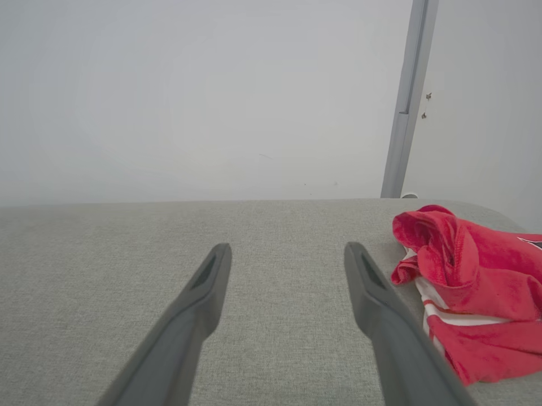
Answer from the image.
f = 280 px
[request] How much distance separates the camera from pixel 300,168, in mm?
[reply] 595
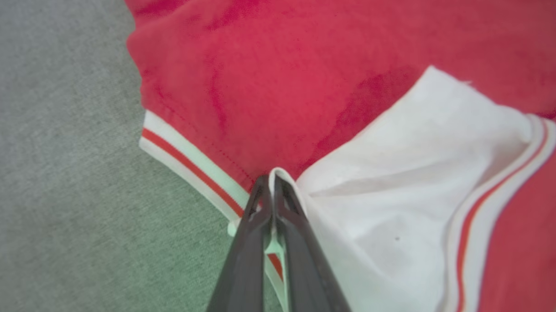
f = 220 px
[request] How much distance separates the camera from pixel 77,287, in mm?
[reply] 129
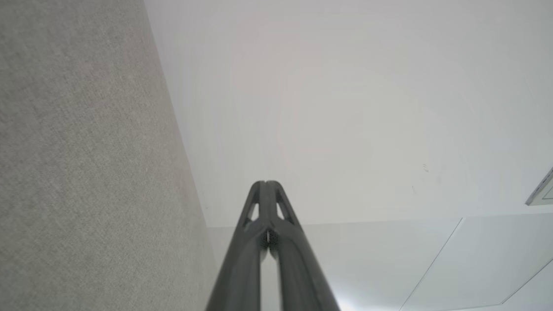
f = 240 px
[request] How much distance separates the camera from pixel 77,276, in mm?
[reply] 175
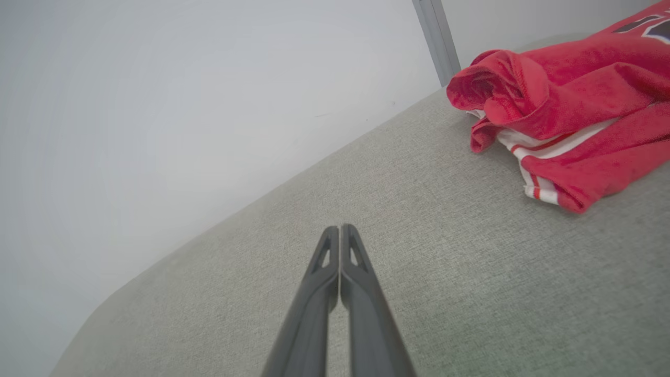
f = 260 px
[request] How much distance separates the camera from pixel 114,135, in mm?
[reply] 500
